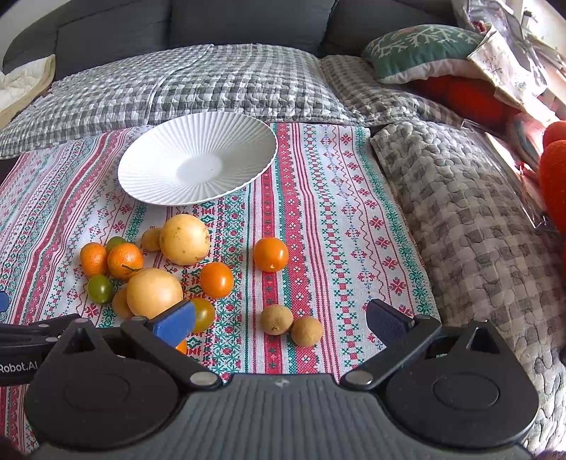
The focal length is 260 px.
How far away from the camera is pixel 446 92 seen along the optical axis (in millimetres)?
421

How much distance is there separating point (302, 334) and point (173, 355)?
147 millimetres

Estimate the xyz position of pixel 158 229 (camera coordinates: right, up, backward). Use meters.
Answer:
(-0.128, 0.011, -0.255)

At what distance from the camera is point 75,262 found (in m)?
0.233

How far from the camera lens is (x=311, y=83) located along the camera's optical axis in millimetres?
452

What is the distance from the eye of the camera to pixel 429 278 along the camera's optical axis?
26.3 cm

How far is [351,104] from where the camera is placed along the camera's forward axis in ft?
1.481

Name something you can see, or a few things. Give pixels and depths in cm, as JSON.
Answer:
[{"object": "white ribbed plate", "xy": [159, 184], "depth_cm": 29.6}, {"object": "green cushion", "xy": [417, 50], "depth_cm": 36.6}]

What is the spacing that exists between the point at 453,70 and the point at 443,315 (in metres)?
0.484

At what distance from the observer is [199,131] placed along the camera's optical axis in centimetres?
36.4

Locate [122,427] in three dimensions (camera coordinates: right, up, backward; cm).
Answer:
(-3.1, -3.6, -3.5)

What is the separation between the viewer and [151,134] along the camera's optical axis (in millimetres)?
338

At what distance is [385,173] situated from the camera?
1.187 feet

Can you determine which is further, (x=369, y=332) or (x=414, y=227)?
(x=414, y=227)

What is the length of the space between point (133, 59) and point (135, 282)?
0.863 metres

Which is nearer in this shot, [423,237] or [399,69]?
[423,237]

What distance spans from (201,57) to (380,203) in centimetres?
64.8
